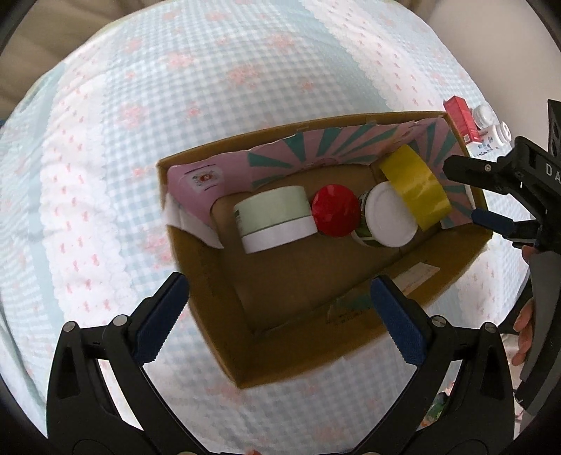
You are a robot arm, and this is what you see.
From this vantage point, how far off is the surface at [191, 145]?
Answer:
about 25.1cm
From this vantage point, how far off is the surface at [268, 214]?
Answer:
about 18.9cm
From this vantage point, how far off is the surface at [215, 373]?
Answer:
about 20.2cm
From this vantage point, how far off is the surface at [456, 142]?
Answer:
about 19.5cm
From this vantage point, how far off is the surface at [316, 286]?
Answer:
about 23.8cm
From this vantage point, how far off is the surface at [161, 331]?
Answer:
about 7.6cm
